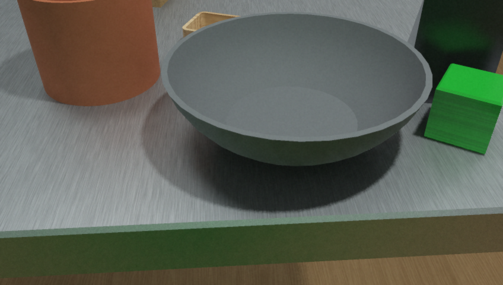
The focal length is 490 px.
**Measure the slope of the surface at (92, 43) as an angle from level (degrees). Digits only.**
90

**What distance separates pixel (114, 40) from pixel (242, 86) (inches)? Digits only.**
3.0

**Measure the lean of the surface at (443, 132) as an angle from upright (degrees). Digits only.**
0

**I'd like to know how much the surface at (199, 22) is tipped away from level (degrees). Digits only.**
90

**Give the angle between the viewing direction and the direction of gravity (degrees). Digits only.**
53

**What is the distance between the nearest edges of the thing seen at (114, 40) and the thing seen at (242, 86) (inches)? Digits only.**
1.1

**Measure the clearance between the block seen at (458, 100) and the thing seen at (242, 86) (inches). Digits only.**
0.3

